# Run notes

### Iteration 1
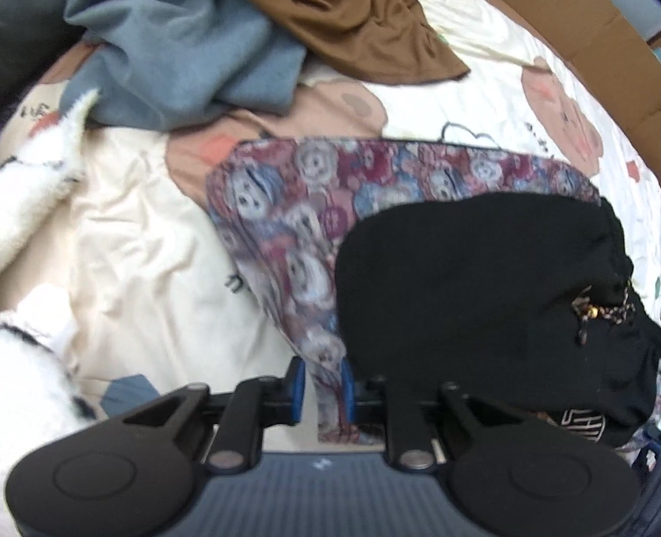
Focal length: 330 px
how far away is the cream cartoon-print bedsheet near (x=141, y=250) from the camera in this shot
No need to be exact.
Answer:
23 centimetres.

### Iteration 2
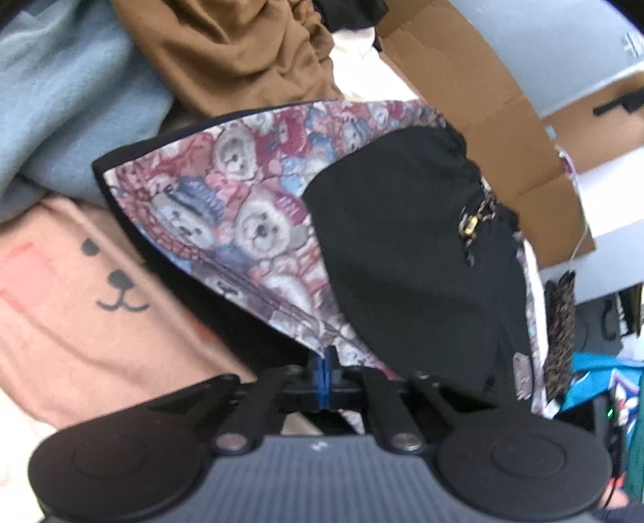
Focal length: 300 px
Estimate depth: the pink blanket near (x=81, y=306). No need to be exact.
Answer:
11 centimetres.

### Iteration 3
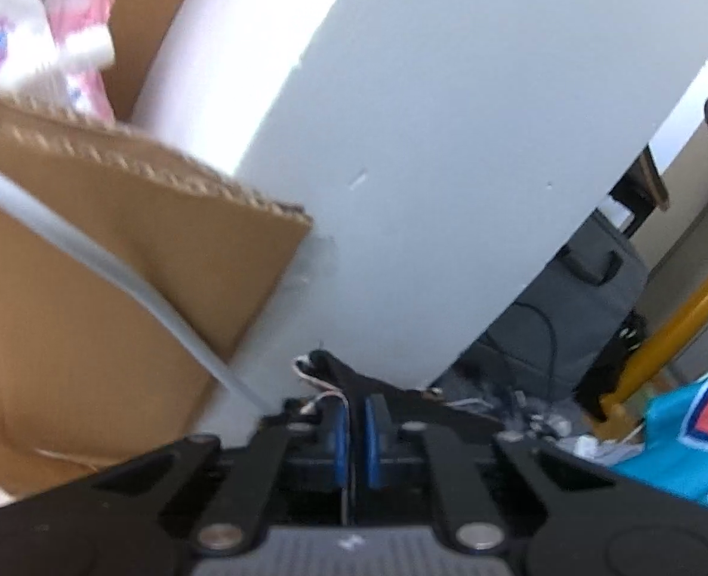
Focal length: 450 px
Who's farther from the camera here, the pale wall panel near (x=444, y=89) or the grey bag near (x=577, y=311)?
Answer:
The grey bag.
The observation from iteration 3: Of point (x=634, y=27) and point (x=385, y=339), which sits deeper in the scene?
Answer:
Point (x=385, y=339).
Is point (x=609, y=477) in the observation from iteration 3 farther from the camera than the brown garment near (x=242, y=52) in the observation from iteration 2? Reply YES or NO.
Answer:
NO.
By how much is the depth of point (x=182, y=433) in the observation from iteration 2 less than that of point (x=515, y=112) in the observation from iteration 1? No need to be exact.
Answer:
28 centimetres.
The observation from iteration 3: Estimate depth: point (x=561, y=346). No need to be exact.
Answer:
62 centimetres.
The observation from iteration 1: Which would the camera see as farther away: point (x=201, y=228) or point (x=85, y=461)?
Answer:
Point (x=201, y=228).
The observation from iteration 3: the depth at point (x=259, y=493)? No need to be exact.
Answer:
7 centimetres.
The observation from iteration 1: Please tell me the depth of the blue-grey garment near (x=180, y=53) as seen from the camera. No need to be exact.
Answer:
22 centimetres.
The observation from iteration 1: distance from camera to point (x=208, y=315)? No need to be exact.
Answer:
24 centimetres.
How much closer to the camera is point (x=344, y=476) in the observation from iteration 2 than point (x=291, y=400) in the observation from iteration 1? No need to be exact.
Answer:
4 centimetres.
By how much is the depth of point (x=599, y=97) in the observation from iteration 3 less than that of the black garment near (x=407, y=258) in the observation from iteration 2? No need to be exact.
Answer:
6 centimetres.
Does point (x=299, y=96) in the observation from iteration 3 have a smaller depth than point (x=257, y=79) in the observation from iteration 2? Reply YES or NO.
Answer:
YES.
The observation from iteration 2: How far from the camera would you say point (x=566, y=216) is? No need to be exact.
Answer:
53 centimetres.
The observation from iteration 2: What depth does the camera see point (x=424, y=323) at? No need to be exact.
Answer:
24 centimetres.
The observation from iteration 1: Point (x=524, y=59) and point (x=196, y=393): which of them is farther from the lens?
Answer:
Point (x=524, y=59).
